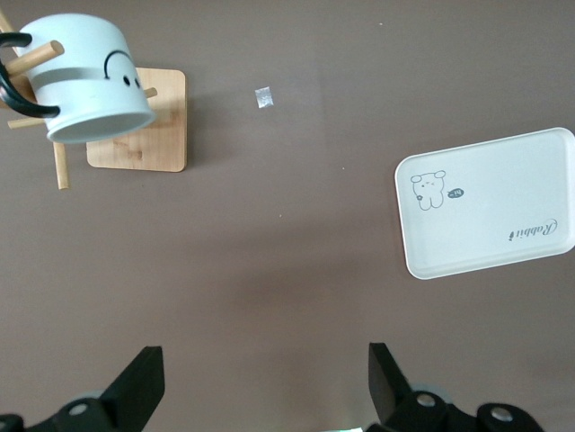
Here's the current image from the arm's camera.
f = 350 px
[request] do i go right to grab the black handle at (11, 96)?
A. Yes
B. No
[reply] B.
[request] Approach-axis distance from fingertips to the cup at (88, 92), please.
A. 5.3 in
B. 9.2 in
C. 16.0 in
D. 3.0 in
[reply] A.
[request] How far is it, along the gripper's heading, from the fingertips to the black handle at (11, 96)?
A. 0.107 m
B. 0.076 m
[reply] A.
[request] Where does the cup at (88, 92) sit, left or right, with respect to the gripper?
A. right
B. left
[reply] B.
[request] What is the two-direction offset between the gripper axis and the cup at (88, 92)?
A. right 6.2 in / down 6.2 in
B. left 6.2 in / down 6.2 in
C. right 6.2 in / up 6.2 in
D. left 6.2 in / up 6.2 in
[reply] D.
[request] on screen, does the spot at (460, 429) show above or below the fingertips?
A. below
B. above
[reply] A.
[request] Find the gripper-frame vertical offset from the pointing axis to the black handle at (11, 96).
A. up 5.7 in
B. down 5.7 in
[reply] A.
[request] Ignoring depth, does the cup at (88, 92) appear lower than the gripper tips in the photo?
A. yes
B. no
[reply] B.
